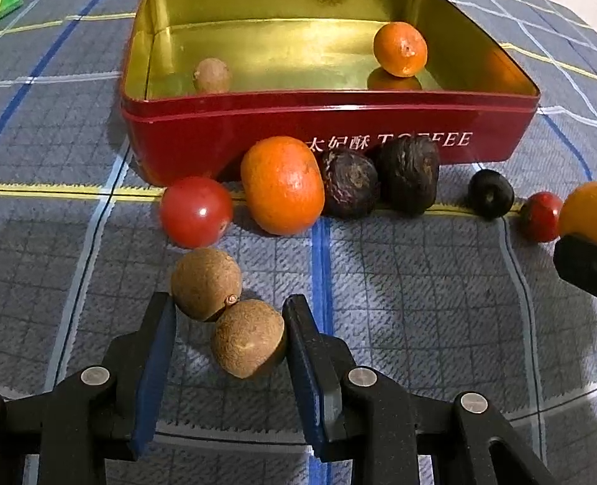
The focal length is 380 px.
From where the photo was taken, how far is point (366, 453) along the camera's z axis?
0.062 meters

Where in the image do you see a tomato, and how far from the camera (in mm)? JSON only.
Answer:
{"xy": [195, 211], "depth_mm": 145}

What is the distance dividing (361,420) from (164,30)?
303 mm

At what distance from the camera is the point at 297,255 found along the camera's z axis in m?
0.167

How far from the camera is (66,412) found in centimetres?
6.0

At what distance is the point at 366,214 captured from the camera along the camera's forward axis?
178 millimetres

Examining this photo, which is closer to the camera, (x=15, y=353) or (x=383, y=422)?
(x=383, y=422)

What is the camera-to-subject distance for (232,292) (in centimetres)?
11.4

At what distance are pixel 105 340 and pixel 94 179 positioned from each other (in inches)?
3.51

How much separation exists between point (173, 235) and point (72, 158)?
0.093 m

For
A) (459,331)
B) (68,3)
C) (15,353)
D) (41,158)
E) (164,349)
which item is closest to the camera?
(164,349)

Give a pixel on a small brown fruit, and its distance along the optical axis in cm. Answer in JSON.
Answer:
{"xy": [211, 76], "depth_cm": 19.9}

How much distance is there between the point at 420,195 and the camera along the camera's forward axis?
0.169 meters

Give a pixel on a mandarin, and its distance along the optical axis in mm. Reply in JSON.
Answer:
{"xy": [401, 49], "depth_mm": 230}

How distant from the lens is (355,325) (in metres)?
0.152

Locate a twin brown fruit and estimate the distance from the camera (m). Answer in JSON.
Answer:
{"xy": [207, 284], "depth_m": 0.111}

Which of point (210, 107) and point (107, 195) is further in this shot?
point (107, 195)

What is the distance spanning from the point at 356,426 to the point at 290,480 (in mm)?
65

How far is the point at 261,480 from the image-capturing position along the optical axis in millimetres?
116

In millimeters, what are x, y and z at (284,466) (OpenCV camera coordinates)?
(-1, 80, 120)

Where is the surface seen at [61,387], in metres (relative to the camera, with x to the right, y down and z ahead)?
(-0.049, 0.033, 0.066)

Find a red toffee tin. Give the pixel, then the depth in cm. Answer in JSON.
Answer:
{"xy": [325, 132], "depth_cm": 17.0}

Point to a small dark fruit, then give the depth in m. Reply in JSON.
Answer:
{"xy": [491, 192], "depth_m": 0.180}
